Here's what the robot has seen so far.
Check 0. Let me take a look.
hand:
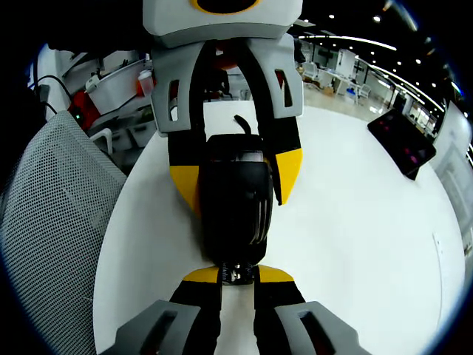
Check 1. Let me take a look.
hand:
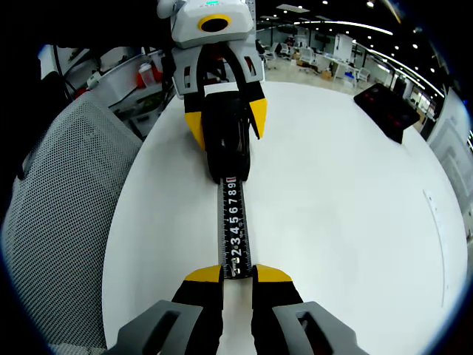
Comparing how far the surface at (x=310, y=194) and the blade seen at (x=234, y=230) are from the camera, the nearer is the blade seen at (x=234, y=230).
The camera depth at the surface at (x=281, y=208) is 6 inches.
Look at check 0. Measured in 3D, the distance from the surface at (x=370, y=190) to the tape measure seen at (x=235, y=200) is 9 inches.
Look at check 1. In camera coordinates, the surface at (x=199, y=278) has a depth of 3 inches.
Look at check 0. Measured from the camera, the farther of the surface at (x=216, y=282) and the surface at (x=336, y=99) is the surface at (x=336, y=99).
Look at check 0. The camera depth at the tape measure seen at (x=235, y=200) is 3 inches.
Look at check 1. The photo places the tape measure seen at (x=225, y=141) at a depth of 6 inches.
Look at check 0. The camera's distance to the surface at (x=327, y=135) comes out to 10 inches.
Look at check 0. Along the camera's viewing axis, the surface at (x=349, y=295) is 4 inches out.
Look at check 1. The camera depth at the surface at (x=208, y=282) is 3 inches.
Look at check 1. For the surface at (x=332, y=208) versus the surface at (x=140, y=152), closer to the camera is the surface at (x=332, y=208).
